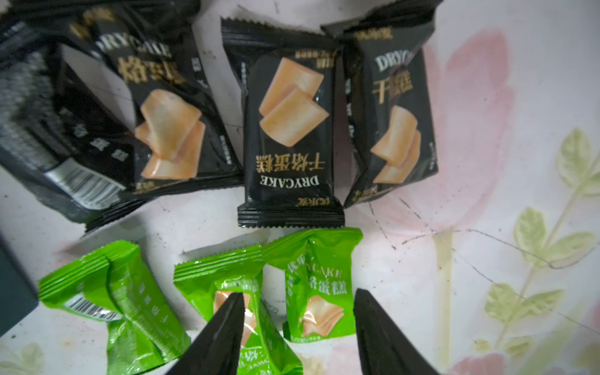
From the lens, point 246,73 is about 8.7 centimeters away.
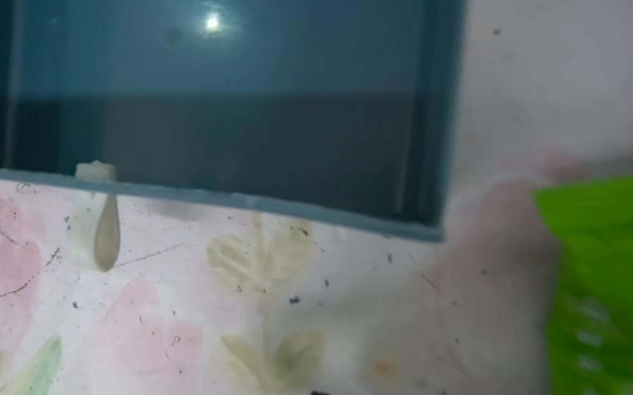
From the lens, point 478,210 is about 11.2 centimeters away.
